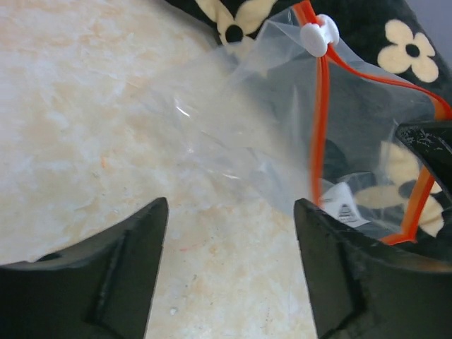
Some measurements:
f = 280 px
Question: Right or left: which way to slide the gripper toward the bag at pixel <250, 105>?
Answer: right

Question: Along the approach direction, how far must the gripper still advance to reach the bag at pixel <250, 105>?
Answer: about 30.0 cm

